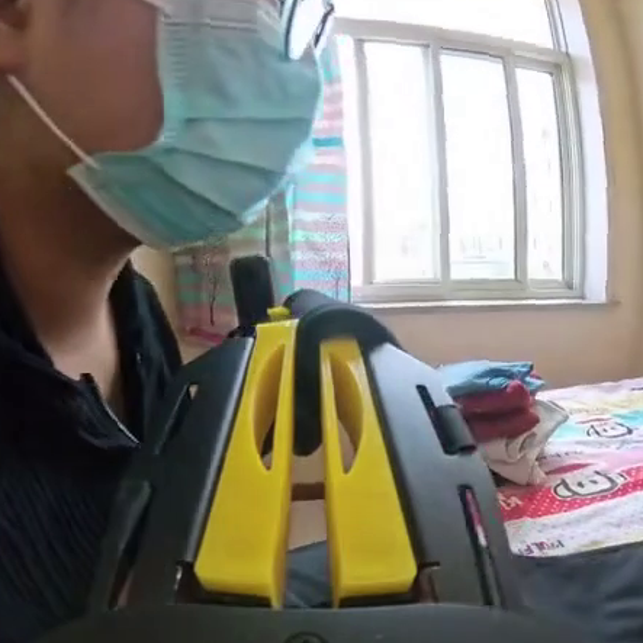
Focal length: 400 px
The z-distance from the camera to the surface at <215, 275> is 63.3 in.
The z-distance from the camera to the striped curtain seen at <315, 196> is 62.5 in.
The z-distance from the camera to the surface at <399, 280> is 79.1 in.
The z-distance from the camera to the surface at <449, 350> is 74.7 in.
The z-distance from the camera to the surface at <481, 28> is 71.5 in.
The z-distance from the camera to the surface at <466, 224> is 80.4 in.
